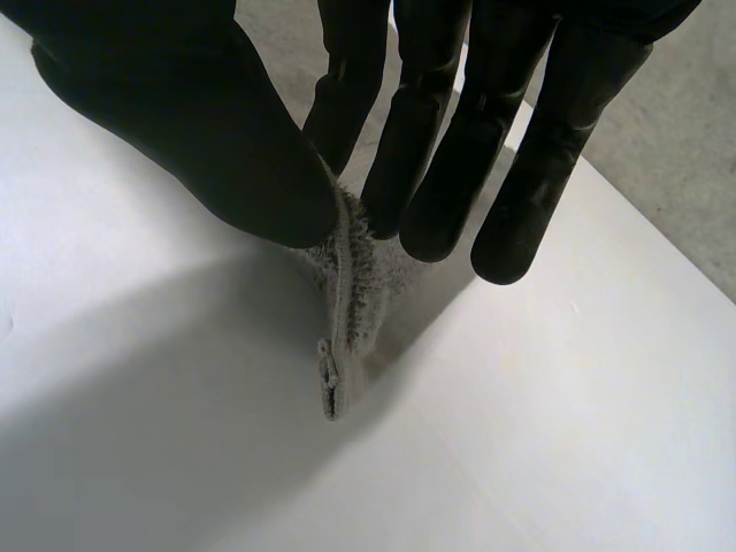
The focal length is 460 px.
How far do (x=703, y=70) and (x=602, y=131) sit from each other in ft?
0.384

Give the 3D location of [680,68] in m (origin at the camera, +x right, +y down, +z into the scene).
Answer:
(0.368, -0.238, 0.523)

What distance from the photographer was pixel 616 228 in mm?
494

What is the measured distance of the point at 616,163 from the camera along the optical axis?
1.939 ft

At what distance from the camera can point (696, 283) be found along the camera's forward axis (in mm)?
531

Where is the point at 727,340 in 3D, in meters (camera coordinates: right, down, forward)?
(0.372, 0.071, 0.460)

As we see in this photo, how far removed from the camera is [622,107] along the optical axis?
567 millimetres

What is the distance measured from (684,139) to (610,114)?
0.090m

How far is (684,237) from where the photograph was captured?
0.574 meters

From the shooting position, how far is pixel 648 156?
0.569m

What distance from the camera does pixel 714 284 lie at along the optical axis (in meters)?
0.570

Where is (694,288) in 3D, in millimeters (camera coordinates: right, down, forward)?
(379, 18, 515)

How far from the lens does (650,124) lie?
55.7 centimetres

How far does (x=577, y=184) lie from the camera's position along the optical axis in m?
0.521
